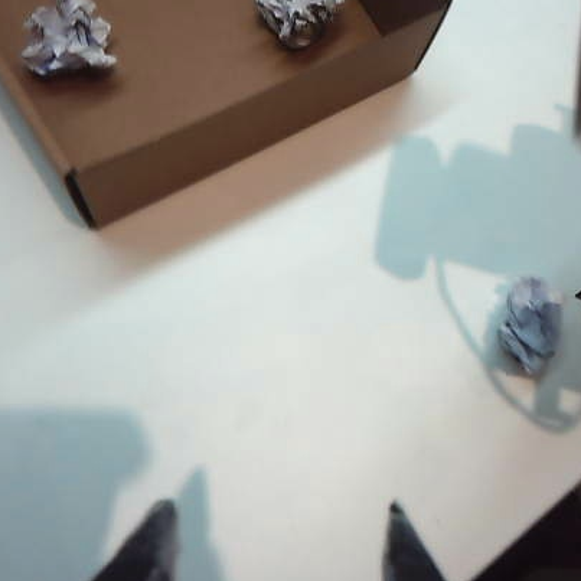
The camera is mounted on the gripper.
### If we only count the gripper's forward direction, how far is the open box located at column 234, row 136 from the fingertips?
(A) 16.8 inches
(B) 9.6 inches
(B)

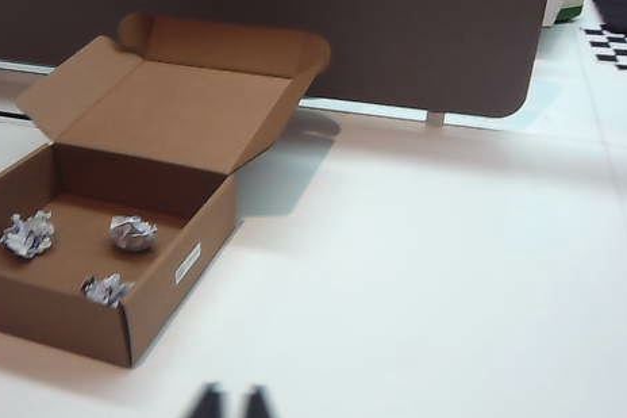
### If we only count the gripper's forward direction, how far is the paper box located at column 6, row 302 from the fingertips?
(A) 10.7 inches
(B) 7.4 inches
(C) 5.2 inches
(A)

